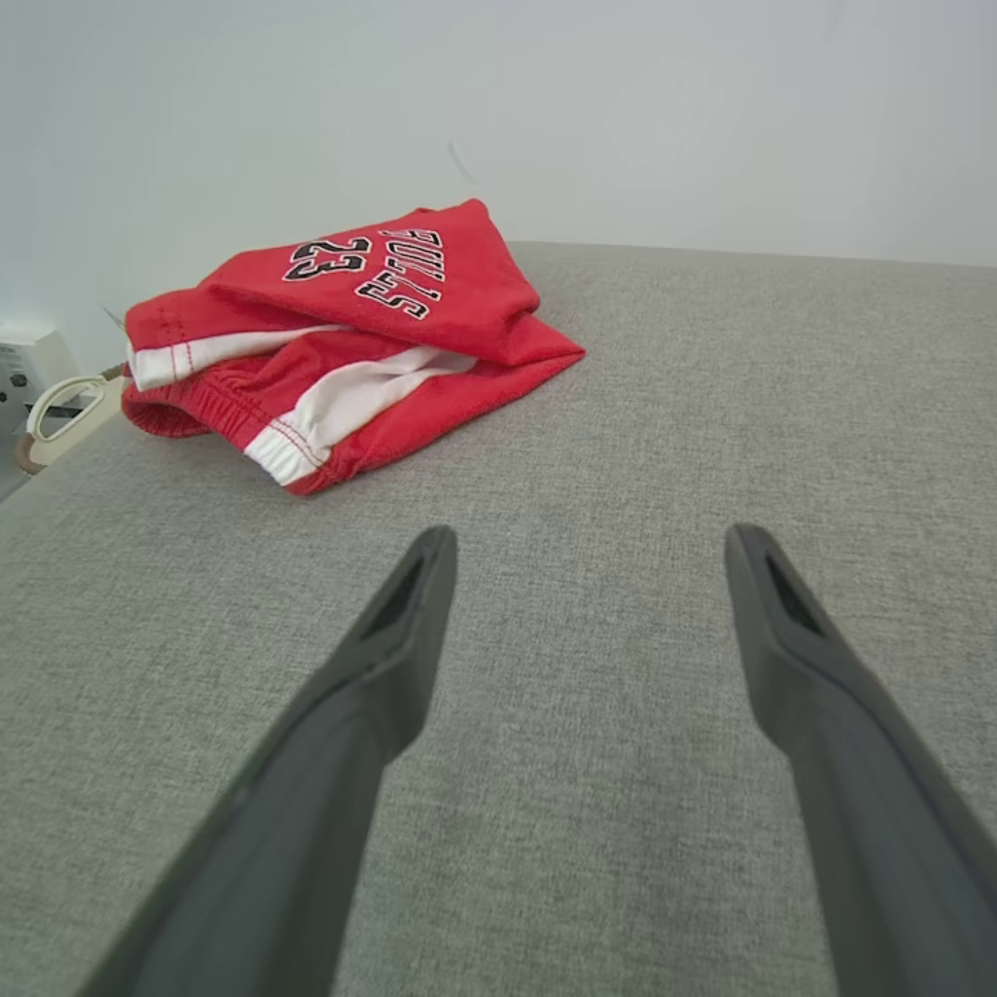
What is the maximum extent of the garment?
It's 6.3 inches long.
